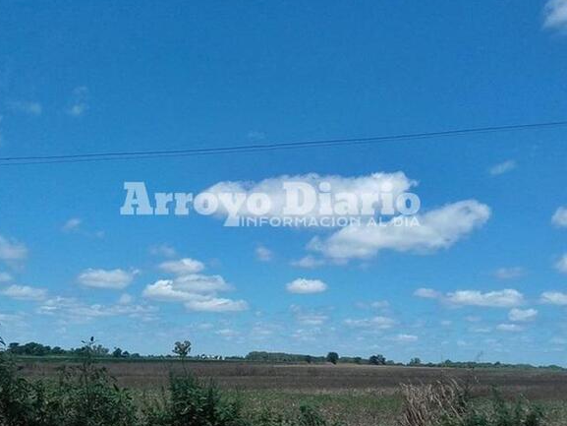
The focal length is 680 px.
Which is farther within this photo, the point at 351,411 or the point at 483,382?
the point at 483,382

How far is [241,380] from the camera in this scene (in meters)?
49.0

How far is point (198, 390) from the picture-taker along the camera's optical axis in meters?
14.8

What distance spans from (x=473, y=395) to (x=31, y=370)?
32.0 metres

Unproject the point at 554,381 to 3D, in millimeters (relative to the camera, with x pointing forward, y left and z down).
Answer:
(58750, -23328, 14456)

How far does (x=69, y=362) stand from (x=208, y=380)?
3.50 metres

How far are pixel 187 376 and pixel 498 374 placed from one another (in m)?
63.7

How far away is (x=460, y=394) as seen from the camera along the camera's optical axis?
15.3 m

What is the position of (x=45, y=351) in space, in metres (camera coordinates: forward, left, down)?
(51.29, 18.15, 10.57)

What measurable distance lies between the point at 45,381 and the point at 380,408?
498 inches

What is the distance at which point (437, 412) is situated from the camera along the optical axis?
48.6ft

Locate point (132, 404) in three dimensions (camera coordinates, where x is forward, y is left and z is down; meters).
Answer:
(15.04, 3.37, 4.27)

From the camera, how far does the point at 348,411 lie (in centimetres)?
2279

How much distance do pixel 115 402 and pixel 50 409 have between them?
4.57 feet

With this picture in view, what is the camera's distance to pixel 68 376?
14.8 metres

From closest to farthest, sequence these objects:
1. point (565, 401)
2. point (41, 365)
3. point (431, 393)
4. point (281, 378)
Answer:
point (431, 393)
point (565, 401)
point (41, 365)
point (281, 378)

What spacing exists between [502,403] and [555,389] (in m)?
33.5

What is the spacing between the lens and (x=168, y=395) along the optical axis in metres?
17.2

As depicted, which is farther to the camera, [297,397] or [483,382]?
[483,382]

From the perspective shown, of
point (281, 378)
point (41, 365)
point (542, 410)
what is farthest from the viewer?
point (281, 378)

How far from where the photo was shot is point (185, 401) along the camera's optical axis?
14.6 m

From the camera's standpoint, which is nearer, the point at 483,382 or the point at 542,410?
the point at 542,410

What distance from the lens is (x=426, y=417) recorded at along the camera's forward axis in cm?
1493
